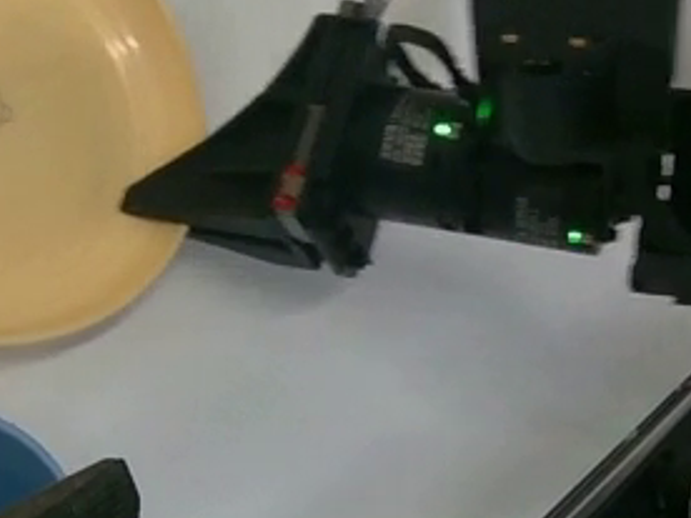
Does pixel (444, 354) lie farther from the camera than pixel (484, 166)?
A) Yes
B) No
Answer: A
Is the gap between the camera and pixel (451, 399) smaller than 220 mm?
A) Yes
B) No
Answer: B
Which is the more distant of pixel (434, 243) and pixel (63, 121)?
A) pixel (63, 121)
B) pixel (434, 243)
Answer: B
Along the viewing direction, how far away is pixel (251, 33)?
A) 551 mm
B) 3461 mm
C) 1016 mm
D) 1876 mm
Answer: A
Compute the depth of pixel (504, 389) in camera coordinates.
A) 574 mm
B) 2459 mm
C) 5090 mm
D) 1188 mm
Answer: A
